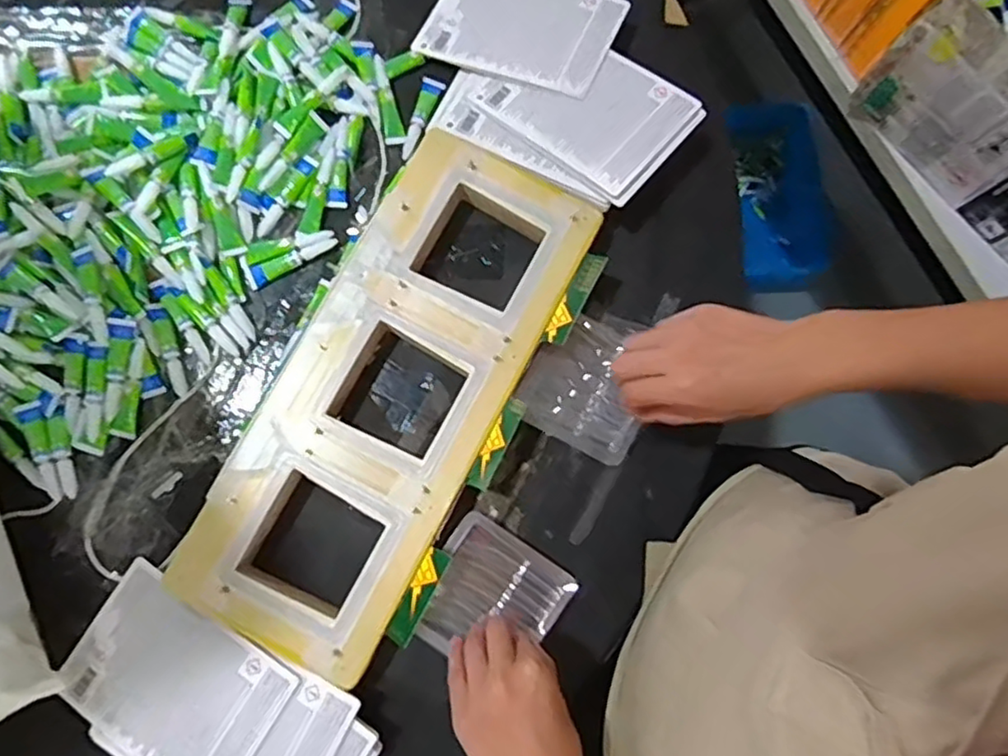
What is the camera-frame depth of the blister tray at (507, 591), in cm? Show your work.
Edges: (522, 540), (443, 653)
Real size across the view ≈ 10.9 cm
Apparent size = √((522 − 443)² + (653 − 540)²) = 138 px
Focal length ≈ 660 px
Distance = focal length × real size ÷ apparent size = 660 × 10.9 ÷ 138 = 52.1 cm
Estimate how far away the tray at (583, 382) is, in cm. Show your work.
Edges: (606, 314), (606, 465)
Real size across the view ≈ 12.5 cm
Apparent size = 465 − 314 = 151 px
Distance = focal length × real size ÷ apparent size = 660 × 12.5 ÷ 151 = 54.6 cm
